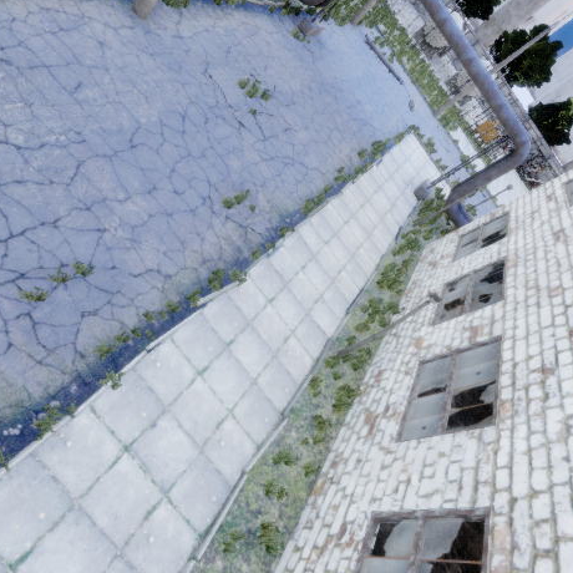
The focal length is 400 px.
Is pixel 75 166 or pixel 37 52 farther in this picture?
pixel 37 52

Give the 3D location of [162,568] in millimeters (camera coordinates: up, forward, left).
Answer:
(-4402, 6147, 1948)

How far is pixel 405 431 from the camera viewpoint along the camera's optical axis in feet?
29.4

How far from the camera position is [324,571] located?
6735 mm

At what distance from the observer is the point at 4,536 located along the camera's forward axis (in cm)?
501

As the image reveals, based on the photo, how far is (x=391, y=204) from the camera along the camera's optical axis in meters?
18.8

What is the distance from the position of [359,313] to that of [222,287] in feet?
18.2

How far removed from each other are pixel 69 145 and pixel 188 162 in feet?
10.0

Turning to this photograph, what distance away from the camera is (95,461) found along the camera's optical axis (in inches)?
240

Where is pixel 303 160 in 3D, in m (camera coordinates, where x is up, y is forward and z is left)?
(4.68, 14.78, -0.58)

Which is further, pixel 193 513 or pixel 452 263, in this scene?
pixel 452 263

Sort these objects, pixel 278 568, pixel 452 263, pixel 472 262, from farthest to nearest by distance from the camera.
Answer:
1. pixel 452 263
2. pixel 472 262
3. pixel 278 568

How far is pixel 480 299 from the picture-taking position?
63.7ft

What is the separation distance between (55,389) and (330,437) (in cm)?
637

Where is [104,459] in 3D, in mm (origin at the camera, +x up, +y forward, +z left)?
(-2738, 6189, 2908)

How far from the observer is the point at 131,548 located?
596 centimetres

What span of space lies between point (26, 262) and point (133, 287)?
6.23ft

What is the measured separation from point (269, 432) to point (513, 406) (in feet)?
15.4

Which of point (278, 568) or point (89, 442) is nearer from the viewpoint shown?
point (89, 442)

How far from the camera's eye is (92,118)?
8799mm

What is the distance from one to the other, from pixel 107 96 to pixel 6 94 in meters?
2.31

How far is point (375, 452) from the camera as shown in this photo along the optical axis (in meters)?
8.56

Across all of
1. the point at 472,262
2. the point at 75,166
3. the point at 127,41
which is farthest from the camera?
the point at 472,262
